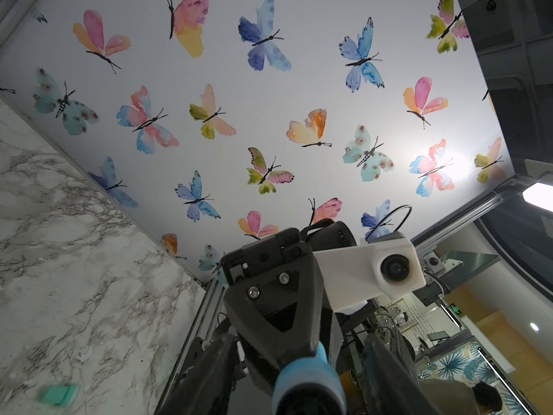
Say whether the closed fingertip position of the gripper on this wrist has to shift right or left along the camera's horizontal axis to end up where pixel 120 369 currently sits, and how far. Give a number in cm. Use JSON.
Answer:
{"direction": "left", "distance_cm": 28.7}

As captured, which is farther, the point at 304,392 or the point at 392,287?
the point at 392,287

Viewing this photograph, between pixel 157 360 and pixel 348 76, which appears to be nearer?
pixel 157 360

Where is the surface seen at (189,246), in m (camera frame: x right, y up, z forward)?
(-0.270, -0.115, 0.760)

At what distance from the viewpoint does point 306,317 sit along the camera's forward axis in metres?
0.110

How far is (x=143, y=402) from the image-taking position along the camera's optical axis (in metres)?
0.439

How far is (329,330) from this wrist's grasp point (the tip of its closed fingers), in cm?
6.1

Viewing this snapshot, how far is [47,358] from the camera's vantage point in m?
0.377

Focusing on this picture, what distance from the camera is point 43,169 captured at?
546 mm

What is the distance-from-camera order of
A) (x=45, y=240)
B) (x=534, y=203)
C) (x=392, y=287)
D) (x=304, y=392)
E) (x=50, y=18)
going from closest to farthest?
(x=304, y=392)
(x=392, y=287)
(x=45, y=240)
(x=534, y=203)
(x=50, y=18)

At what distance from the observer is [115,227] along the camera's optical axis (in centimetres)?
60.7

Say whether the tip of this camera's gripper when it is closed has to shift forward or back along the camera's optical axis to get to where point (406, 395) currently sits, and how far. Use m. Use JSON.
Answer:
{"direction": "back", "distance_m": 0.037}

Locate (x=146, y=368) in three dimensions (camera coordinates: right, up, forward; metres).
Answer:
(-0.253, -0.296, 0.474)

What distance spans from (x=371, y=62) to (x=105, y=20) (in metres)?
0.617

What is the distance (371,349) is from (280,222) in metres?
0.641

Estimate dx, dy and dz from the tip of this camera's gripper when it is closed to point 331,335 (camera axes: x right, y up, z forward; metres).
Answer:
(0.027, -0.024, 0.049)

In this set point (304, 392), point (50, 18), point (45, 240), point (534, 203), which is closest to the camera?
point (304, 392)

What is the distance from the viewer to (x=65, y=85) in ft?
2.026

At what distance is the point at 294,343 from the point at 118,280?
567 mm

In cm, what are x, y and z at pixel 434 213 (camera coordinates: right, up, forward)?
(49.1, -1.9, 67.7)

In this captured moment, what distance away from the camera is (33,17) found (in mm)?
571

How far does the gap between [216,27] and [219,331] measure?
2.152 ft

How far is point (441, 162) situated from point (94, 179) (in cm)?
98.0

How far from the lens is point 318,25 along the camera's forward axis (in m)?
0.542

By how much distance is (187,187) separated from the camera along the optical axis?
694 millimetres

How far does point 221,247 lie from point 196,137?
0.316 meters
